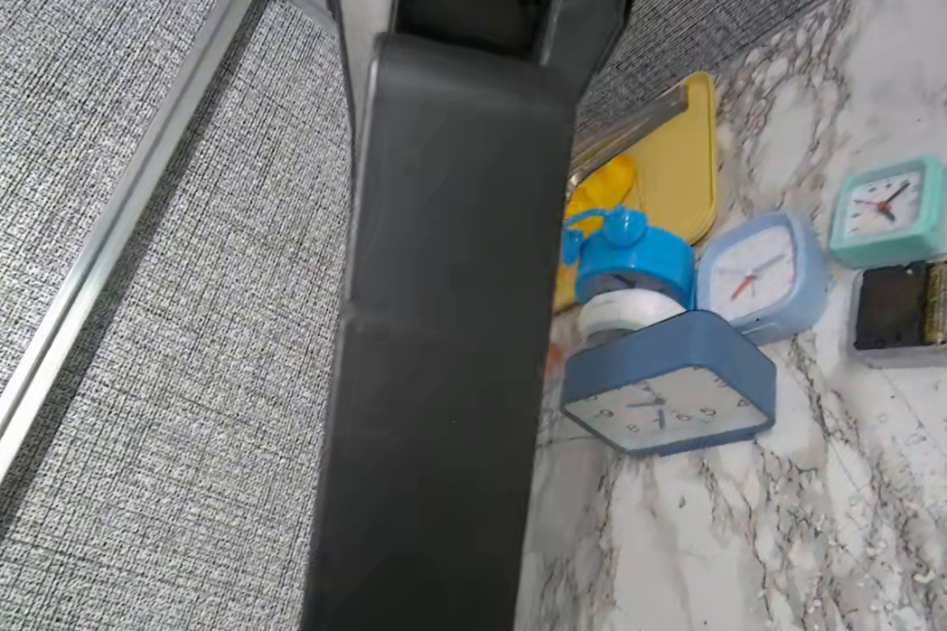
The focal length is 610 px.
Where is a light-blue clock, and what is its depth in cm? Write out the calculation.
Location: (891, 213)
Endpoints: (883, 166), (895, 263)
Span in pixels = √((895 - 883)² + (263 - 166)²) = 98 px
Real span ≈ 7.0 cm
Distance from the camera = focal length × real span / span in pixels = 610 × 7.0 / 98 = 43.6 cm
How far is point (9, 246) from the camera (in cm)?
54.5
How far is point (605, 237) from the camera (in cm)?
52.4
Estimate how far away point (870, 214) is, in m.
0.429
